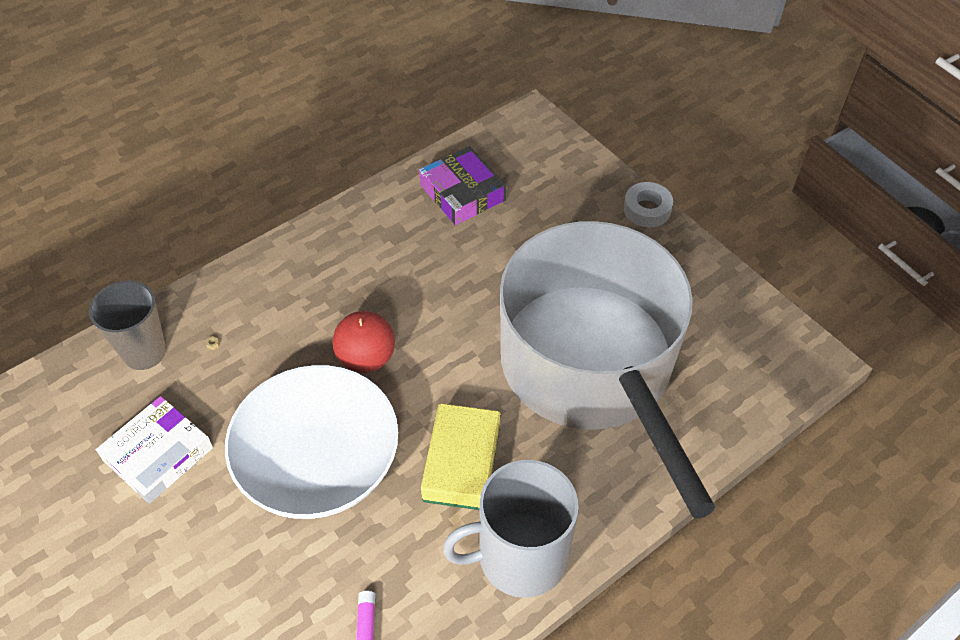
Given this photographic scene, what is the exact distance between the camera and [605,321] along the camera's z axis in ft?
3.738

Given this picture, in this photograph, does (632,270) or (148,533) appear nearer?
(148,533)

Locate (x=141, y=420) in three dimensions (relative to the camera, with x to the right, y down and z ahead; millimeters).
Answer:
(-356, 106, 1034)

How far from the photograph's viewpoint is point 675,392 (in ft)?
3.568

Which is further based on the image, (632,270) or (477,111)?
(477,111)

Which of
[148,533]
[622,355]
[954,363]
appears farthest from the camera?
[954,363]

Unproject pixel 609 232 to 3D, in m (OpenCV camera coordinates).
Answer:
(0.143, -0.097, 1.088)

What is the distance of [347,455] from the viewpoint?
103.6 centimetres

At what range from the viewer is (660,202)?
1241mm

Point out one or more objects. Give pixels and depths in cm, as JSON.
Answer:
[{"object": "bowl", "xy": [311, 441], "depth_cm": 104.5}, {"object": "sponge", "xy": [460, 455], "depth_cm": 100.6}]

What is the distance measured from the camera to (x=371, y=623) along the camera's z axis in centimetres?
92.2

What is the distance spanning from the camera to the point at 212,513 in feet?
3.283

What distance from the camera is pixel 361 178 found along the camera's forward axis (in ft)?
6.953

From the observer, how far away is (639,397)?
37.15 inches

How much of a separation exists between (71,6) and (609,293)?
1911 millimetres

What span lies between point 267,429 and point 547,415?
0.299 m

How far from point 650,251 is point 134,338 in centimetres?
56.3

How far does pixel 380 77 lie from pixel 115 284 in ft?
4.486
